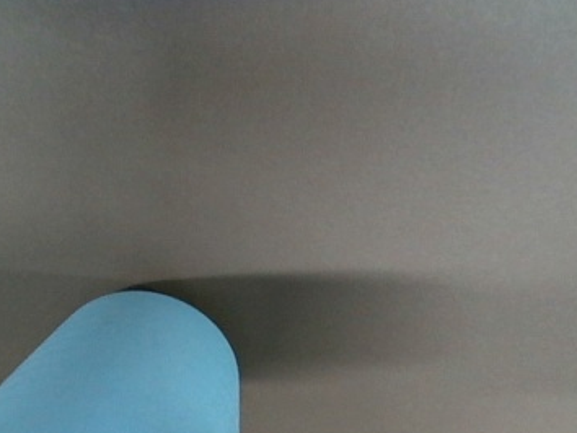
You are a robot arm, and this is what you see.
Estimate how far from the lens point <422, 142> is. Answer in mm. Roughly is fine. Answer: About 163 mm
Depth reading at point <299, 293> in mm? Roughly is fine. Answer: About 185 mm
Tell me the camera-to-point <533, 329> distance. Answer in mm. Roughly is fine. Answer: About 187 mm
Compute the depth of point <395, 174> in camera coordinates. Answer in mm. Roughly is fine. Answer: About 167 mm
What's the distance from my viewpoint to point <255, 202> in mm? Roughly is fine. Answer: About 173 mm
